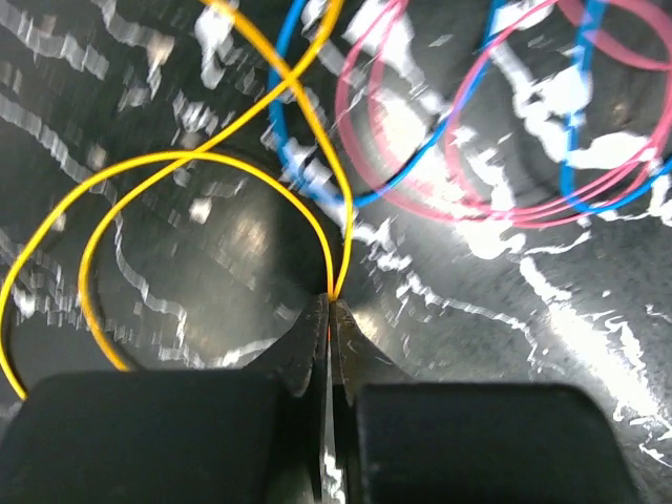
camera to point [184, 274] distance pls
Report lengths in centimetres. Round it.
About 15 centimetres from the camera.
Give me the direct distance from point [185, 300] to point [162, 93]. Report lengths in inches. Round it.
Estimated: 3 inches.
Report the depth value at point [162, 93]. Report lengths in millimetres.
The depth is 124 millimetres.
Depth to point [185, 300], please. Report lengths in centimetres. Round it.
Looks like 15 centimetres.
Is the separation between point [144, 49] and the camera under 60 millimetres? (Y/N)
N
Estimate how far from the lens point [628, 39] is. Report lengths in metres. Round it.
Approximately 0.12 metres.
